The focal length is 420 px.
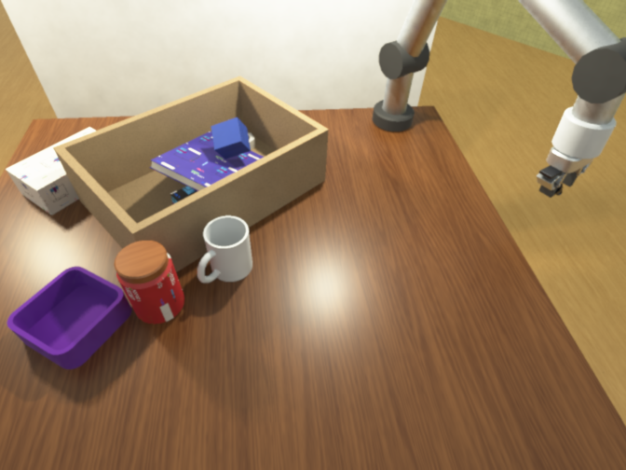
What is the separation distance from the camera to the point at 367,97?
116.1 cm

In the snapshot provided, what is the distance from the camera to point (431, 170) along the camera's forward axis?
34.66 inches

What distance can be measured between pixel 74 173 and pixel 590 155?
80.2 cm

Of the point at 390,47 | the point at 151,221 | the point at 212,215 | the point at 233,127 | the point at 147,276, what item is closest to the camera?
the point at 147,276

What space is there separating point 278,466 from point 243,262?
287 mm

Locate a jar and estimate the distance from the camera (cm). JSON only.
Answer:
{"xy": [149, 281], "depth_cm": 54.7}

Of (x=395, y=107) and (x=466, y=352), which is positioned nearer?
(x=466, y=352)

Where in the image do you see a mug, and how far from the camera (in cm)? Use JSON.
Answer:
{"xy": [226, 257], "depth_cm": 62.8}

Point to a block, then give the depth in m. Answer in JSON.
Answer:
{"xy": [230, 138], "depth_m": 0.756}

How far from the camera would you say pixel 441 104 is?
242.5cm

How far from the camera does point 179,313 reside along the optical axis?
2.070 ft

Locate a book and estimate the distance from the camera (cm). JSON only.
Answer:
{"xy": [200, 163], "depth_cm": 75.6}

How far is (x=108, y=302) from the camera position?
0.638 metres

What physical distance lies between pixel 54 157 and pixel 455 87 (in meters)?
2.385

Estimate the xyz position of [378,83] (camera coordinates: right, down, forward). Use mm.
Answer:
(179, -413, 1134)

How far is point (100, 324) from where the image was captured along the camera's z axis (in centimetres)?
57.5

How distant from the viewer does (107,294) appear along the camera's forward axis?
0.639 m

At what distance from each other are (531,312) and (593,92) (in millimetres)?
334

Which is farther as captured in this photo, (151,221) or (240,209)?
(240,209)

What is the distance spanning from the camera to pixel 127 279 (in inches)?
21.22

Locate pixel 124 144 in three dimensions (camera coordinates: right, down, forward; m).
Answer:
(-0.341, -0.165, 0.769)
